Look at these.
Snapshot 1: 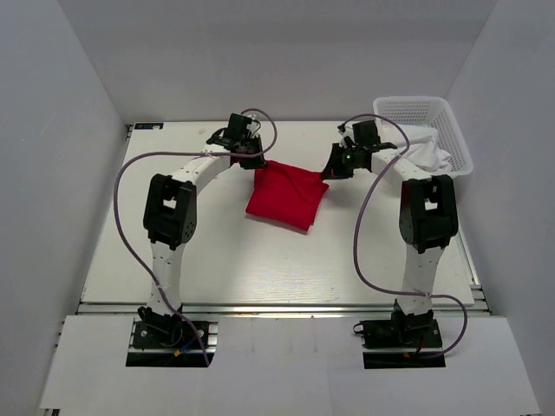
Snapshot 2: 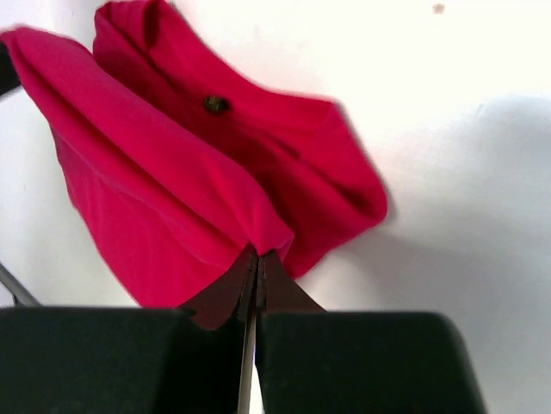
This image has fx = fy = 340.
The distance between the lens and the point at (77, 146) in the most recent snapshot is one hundred seventy-five millimetres.
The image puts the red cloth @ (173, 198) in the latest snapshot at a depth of one hundred sixty-four millimetres.
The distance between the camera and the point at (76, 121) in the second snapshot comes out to one hundred seventy-six millimetres.
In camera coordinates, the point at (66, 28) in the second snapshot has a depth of three hundred nine millimetres.
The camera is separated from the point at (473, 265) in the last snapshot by one hundred sixty-seven millimetres.
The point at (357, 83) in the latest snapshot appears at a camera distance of one hundred seventy-six millimetres.
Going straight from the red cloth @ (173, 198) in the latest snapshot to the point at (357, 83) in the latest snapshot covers one hundred twelve millimetres.
